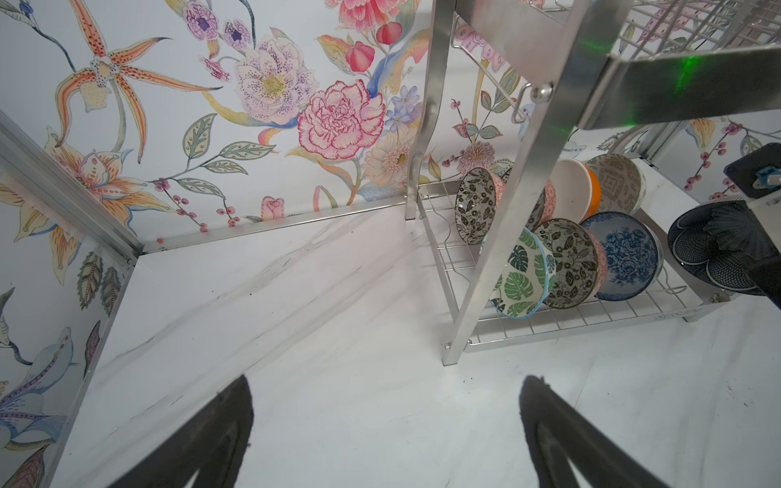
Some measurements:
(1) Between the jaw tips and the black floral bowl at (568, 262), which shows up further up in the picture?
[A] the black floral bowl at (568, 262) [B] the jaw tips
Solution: A
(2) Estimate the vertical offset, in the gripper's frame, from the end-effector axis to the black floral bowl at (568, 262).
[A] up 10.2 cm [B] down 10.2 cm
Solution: B
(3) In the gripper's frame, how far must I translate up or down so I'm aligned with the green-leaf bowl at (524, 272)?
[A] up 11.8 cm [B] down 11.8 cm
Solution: B
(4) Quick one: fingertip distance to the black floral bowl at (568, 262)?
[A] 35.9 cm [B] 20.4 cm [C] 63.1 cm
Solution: A
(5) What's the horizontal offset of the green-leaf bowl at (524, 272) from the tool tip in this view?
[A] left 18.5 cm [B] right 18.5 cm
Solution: B
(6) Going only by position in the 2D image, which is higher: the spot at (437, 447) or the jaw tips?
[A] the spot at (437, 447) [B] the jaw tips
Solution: B
